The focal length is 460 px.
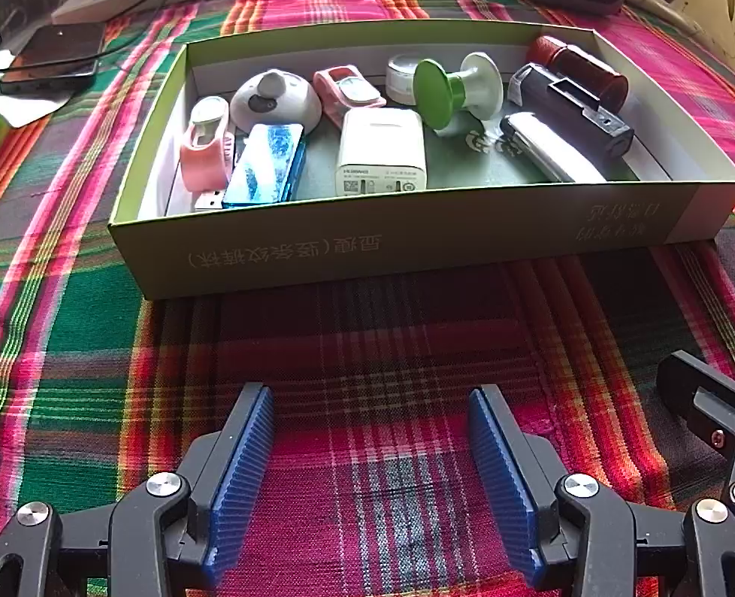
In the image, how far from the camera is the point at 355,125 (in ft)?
0.565

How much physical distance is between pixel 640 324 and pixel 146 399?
166 mm

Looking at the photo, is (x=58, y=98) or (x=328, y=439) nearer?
(x=328, y=439)

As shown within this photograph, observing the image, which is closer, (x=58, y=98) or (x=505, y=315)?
(x=505, y=315)

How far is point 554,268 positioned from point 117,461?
158mm

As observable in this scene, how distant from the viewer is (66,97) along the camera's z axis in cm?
24.5

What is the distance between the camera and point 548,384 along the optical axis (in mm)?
131

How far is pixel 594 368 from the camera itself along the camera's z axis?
5.27 inches

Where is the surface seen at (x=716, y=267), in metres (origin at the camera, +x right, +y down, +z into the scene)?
(0.152, -0.012, 0.160)

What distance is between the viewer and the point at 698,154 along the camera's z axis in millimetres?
168

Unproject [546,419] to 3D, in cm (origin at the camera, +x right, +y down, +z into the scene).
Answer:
(5.2, 3.6, 12.4)

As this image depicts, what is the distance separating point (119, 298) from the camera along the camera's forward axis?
0.491ft

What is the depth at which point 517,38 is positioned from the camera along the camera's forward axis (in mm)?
225

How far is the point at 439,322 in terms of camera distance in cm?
14.5

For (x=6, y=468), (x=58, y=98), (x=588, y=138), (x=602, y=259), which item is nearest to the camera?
(x=6, y=468)

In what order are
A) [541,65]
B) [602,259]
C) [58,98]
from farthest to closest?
[58,98] > [541,65] > [602,259]

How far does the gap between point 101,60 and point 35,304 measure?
0.246 meters

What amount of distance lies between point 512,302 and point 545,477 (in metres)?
0.080

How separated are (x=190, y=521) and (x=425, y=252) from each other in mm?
105

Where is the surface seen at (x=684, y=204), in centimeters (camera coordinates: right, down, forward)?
(12.2, -3.5, 14.5)

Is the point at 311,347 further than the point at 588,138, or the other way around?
the point at 588,138

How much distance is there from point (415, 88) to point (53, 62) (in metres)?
0.255

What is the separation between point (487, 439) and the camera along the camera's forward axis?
0.100 metres
